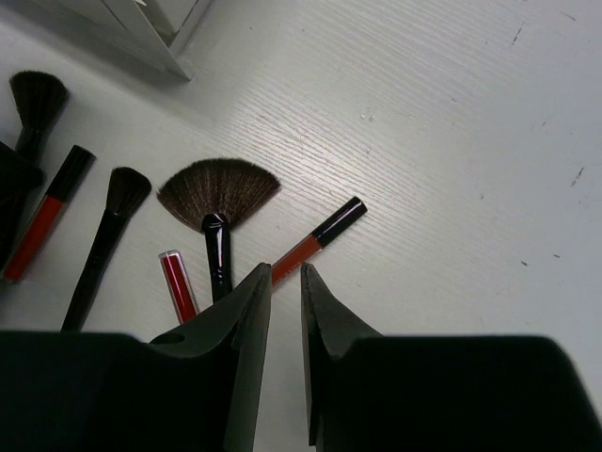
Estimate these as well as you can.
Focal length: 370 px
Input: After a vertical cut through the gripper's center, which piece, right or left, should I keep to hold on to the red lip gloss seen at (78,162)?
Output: left
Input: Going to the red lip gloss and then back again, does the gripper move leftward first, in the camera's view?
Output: yes
